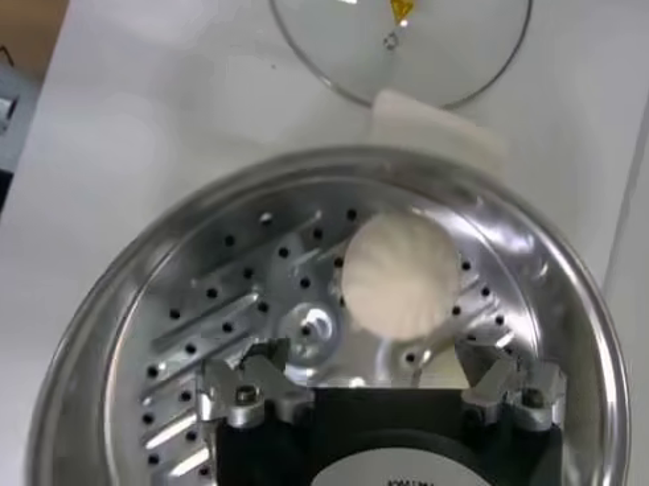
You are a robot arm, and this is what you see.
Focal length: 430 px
Operator: Which is the more distant of the surface at (488, 316) and the steamer at (561, 318)?
Robot: Comparing the steamer at (561, 318) and the surface at (488, 316), the more distant object is the surface at (488, 316).
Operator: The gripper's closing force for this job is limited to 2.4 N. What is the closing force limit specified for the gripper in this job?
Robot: The gripper's closing force is limited to 2.4 N.
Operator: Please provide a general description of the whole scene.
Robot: A gripper is positioned over a round, shiny metal vessel with a perforated interior, in which a pale, rounded object is visible. A transparent round lid with a yellow-orange part at its centre lies beyond the vessel on a white surface.
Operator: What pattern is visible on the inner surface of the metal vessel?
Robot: The inner metal surface is marked with numerous small round holes and raised elongated ridges.
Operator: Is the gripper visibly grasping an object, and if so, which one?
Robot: The gripper's jaws are spread apart, and no object is clearly held between them.
